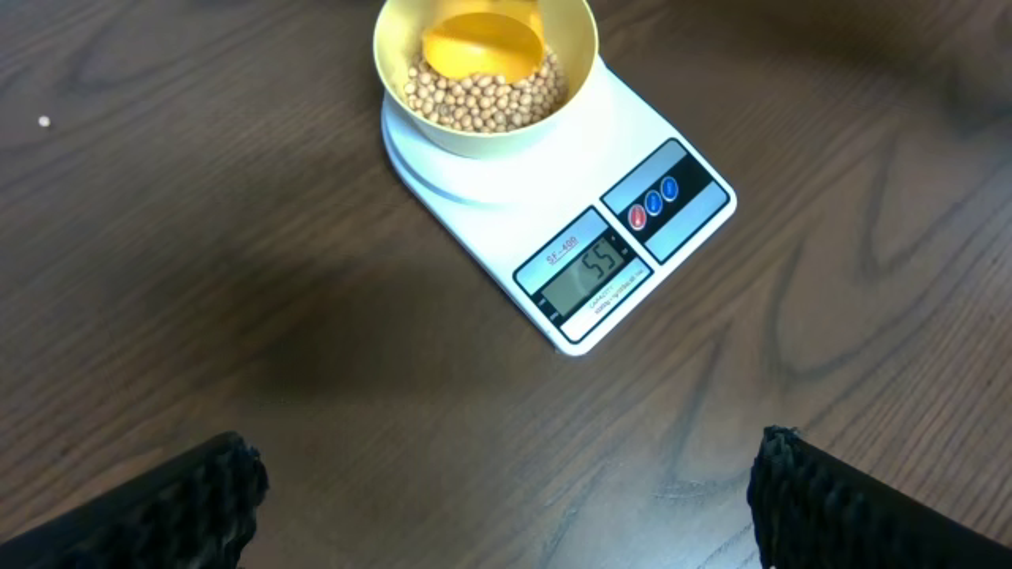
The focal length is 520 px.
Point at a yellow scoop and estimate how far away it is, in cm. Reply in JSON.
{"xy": [483, 38], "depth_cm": 30.1}
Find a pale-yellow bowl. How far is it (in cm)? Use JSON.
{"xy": [508, 143], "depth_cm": 26.5}
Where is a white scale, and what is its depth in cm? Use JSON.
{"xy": [581, 215], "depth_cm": 30.8}
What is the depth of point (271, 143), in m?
0.343
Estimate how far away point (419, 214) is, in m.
0.329
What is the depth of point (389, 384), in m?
0.296
